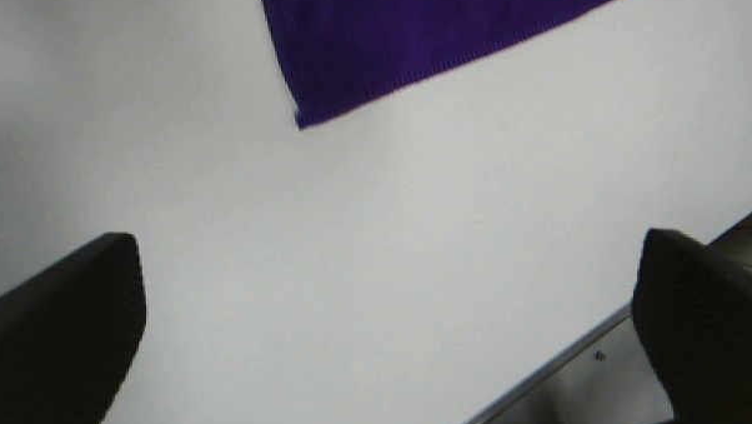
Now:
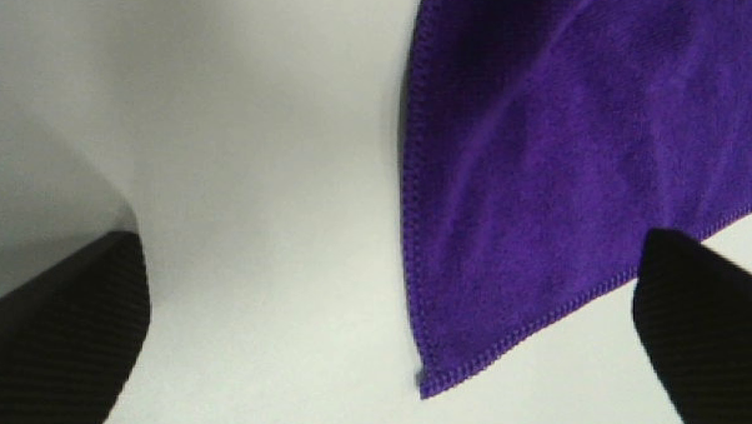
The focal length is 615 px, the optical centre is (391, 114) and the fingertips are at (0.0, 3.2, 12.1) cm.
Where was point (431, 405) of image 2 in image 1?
[308, 136]
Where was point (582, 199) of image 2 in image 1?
out of view
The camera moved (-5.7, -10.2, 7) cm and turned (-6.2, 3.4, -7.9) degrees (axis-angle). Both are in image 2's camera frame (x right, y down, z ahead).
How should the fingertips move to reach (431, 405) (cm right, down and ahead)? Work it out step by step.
Same point in image 1: (308, 136)
Lens distortion: small
With the camera's turn undone = (308, 136) rotated by (6.2, -3.4, 7.9) degrees = (273, 55)
Parallax in y = 55 − 405 = -350 px
Pixels from centre = 55 − 114 = -59 px
Depth = (focal length × move down − pixels from centre × move ahead) ÷ parallax = (615 × (-10.2) − (-59) × 7) ÷ (-350) = (-6273 − (-413)) ÷ (-350) = -5860 ÷ (-350) = 16.7 cm
Right of the camera = (x − centre x) × depth ÷ focal length = (431 − 391) × 16.7 ÷ 615 = 1.1 cm
Down from the camera = (y − centre y) × depth ÷ focal length = (405 − 114) × 16.7 ÷ 615 = 7.9 cm
Offset = (right, down, depth) − fingertips = (1.1, 7.9, 16.7) − (0.0, 3.2, 12.1) = (1.1, 4.7, 4.6) cm
If I closed now, would that point be between the fingertips? no
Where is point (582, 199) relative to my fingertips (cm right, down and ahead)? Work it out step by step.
Same point in image 1: out of view, so can't triangulate
Depth by eye ≈ 17.9 cm
Right of the camera = (x − centre x) × depth ÷ focal length = (582 − 391) × 17.9 ÷ 615 = 5.6 cm
Down from the camera = (y − centre y) × depth ÷ focal length = (199 − 114) × 17.9 ÷ 615 = 2.5 cm
Offset = (right, down, depth) − fingertips = (5.6, 2.5, 17.9) − (0.0, 3.2, 12.1) = (5.6, -0.7, 5.8) cm
If I closed now, would that point be between the fingertips? no
